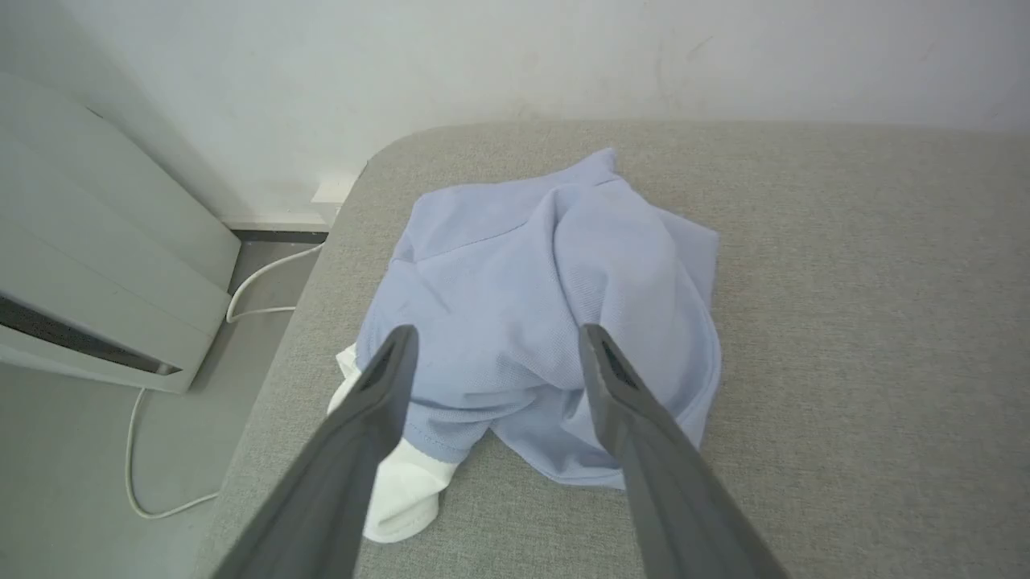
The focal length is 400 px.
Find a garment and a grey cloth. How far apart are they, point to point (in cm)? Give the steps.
Garment: at (545, 254), depth ≈ 20.7 cm
Grey cloth: at (867, 449), depth ≈ 19.1 cm
Difference in the image plane ≈ 18.9 cm
Depth difference = 20.7 - 19.1 = 1.6 cm
Distance = √(difference in the image plane² + depth difference²) = √(18.9² + 1.6²) = 19.0 cm
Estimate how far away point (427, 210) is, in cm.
30.2
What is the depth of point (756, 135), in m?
0.35
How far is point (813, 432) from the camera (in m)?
0.20
